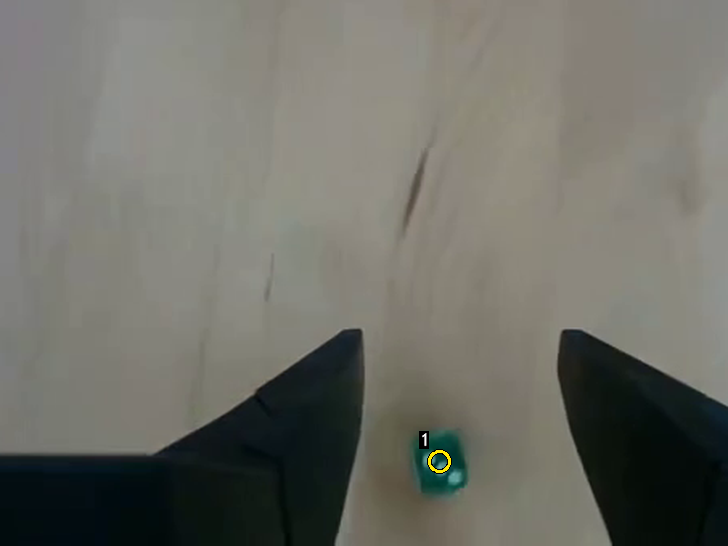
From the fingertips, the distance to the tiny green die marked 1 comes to 6.5 cm.
